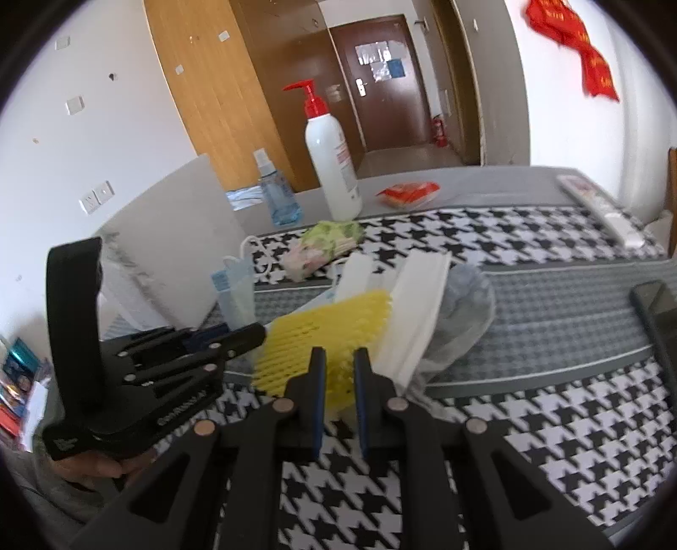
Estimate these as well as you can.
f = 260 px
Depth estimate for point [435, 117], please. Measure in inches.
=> 108 inches
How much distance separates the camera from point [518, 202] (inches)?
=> 11 inches
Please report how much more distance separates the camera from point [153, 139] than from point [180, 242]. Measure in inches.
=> 29 inches
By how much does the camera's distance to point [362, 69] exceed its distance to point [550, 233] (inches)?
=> 91 inches
